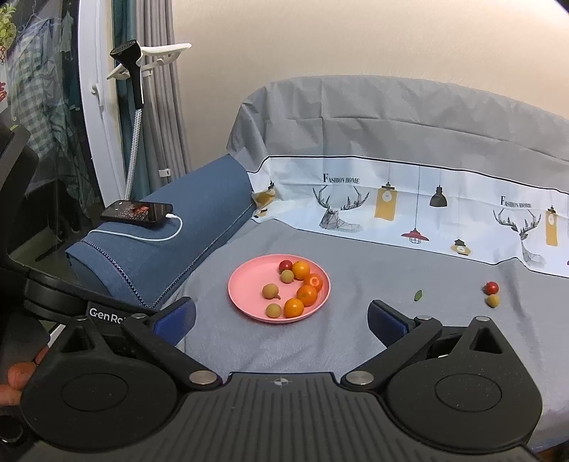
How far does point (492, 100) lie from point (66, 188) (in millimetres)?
2501

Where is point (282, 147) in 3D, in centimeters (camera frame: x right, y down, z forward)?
(0.0, -29.2, 82.5)

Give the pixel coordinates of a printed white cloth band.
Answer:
(409,210)

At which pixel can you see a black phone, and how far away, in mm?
(137,210), 490 mm

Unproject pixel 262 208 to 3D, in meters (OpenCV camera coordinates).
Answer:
(-0.063, -0.095, 0.859)

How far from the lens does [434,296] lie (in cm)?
47.8

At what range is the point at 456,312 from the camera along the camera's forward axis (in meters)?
0.432

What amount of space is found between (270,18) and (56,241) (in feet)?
7.150

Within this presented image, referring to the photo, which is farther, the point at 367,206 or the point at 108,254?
the point at 367,206

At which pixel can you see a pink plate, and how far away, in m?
(245,284), 0.541 m

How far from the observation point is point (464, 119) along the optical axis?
2.056 feet

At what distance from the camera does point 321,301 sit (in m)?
0.484

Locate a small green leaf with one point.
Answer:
(418, 295)

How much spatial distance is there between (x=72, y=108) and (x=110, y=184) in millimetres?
797

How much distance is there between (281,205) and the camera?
861 millimetres

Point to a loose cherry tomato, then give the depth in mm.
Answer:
(492,287), 447 mm

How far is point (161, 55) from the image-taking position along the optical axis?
66.8 cm

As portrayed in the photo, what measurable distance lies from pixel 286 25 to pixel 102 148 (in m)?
0.958

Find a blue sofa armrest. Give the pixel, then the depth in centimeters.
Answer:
(171,242), 48.7 centimeters

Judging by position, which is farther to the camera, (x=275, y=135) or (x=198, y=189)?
(x=275, y=135)

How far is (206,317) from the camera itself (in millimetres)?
466

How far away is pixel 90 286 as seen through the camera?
15.18 inches

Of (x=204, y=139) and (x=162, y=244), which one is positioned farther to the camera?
(x=204, y=139)
